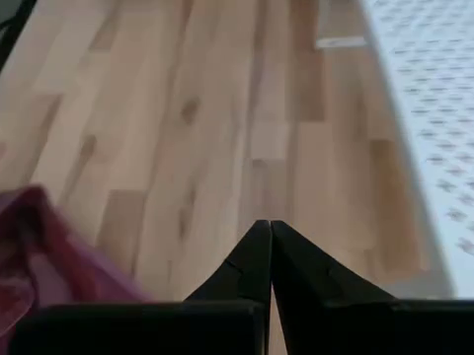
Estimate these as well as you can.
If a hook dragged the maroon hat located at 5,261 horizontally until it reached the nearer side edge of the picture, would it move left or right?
left

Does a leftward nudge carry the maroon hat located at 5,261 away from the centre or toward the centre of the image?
away from the centre

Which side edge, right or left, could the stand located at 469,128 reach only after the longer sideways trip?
left

